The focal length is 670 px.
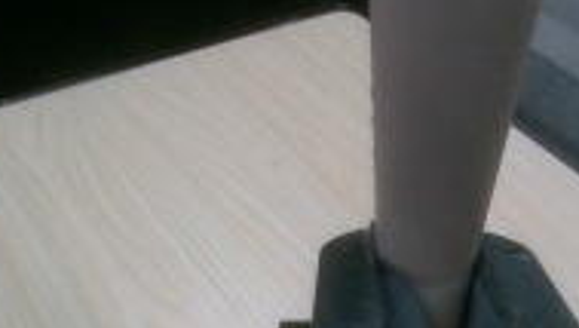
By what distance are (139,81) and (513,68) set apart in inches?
23.40

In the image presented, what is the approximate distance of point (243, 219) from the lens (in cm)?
49.8

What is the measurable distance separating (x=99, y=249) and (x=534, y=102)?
1.889 m

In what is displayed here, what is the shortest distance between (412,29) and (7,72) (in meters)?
0.707

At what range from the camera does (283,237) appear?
0.482 m

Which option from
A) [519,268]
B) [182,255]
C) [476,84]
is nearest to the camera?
[476,84]

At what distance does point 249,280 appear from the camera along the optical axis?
45.2cm

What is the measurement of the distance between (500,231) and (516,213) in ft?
0.080

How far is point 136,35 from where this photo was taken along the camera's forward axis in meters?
0.759

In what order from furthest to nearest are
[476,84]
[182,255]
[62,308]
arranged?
1. [182,255]
2. [62,308]
3. [476,84]

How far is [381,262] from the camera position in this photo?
0.303 ft

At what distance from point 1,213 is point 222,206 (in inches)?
6.21

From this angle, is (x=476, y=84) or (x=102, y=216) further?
(x=102, y=216)

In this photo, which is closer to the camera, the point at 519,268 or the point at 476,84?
the point at 476,84

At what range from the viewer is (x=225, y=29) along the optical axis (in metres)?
0.816

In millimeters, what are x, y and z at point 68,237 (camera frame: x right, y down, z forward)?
(-154, 53, 485)

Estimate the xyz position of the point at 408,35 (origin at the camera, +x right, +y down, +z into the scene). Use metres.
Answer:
(0.012, -0.012, 0.066)

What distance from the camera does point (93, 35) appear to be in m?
0.736

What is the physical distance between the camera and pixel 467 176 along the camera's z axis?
0.077 m

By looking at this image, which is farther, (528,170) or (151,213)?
(528,170)

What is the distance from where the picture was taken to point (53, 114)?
23.53 inches

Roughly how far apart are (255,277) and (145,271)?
0.245ft

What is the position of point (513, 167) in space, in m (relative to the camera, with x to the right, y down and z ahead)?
(0.187, 0.002, 0.544)
